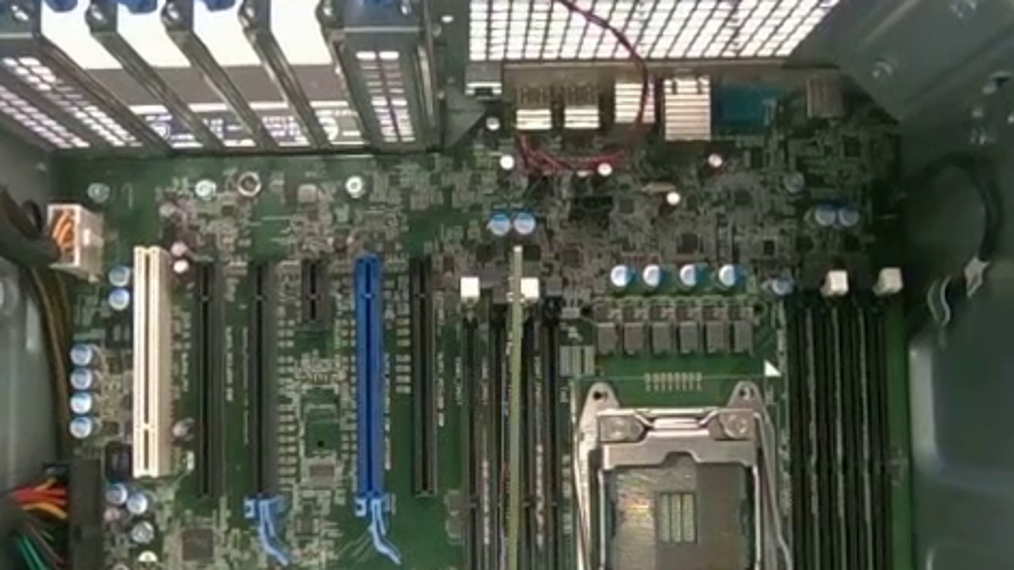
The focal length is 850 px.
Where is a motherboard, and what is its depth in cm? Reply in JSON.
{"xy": [291, 377], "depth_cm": 32.7}
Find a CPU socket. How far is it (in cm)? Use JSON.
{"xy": [679, 532], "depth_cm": 32.1}
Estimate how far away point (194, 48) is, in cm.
23.7
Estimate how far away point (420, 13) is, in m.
0.223
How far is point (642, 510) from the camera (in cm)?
32.1
